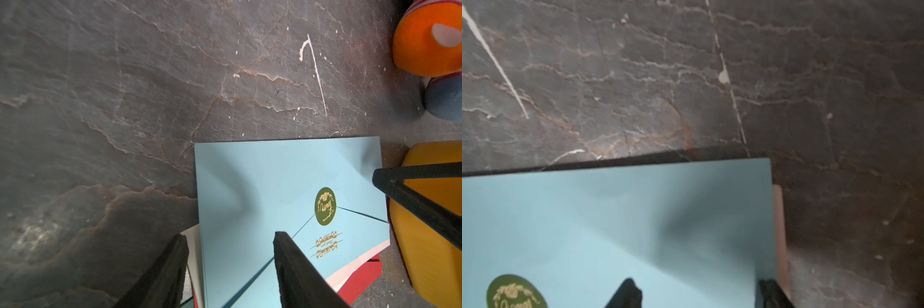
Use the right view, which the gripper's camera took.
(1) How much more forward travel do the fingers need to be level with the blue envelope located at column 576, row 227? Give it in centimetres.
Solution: 2.1 cm
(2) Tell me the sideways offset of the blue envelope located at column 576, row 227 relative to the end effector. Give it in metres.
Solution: Left by 0.051 m
